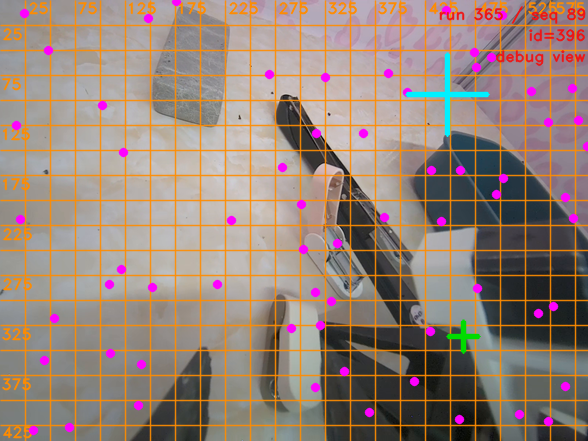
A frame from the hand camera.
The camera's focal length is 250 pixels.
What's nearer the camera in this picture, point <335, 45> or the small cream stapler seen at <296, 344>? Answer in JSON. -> {"estimate": "small cream stapler seen at <296, 344>"}
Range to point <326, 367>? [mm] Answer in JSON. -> {"estimate_mm": 88}
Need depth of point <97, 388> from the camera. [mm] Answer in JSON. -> {"estimate_mm": 124}
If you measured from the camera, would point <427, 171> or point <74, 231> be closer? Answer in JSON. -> {"estimate": "point <74, 231>"}
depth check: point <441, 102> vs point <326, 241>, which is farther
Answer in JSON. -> {"estimate": "point <441, 102>"}
